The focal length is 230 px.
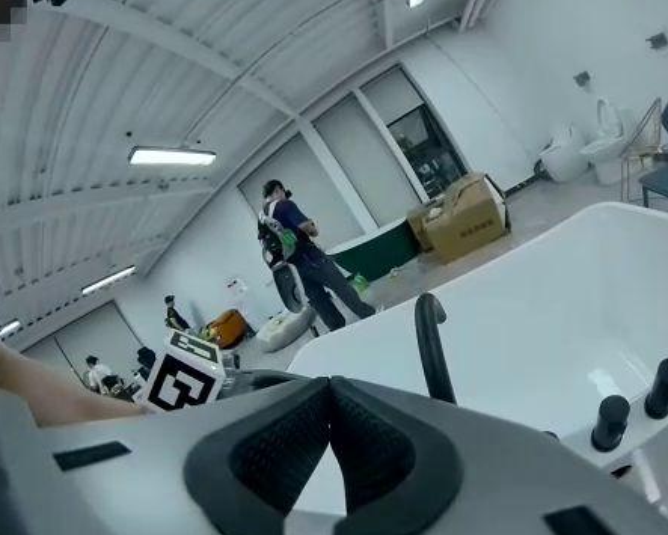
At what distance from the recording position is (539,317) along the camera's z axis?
0.677 metres

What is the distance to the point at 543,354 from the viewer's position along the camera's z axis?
607 millimetres

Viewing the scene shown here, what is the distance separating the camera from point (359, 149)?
3.139 metres

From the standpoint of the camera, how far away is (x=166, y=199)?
310.4 centimetres

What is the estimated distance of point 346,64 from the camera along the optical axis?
2.503 metres

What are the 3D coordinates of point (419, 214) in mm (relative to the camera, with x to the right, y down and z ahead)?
(1013, -627, 2571)

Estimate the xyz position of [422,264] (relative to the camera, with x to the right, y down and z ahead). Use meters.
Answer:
(1.038, -0.037, 2.564)

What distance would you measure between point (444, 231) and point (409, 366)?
5.335 feet

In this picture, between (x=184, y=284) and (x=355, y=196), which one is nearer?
(x=355, y=196)

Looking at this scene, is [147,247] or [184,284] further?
[184,284]

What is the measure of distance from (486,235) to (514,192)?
148.0cm

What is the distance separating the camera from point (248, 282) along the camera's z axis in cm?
408.6

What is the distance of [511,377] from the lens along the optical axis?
62.5 centimetres

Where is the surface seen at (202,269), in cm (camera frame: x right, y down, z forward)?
(-264.7, 2.4, 426.1)

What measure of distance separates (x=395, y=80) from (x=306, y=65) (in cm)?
132.5

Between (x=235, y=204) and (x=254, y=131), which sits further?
(x=235, y=204)

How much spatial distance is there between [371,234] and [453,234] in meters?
1.208

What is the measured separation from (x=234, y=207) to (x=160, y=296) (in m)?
3.086

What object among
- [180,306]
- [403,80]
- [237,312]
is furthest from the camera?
[180,306]

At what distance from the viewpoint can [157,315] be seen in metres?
4.576

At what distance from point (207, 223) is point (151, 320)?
2.821m

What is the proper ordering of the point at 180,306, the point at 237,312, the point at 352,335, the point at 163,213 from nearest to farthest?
the point at 352,335 → the point at 163,213 → the point at 237,312 → the point at 180,306

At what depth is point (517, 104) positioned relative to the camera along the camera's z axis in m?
2.244
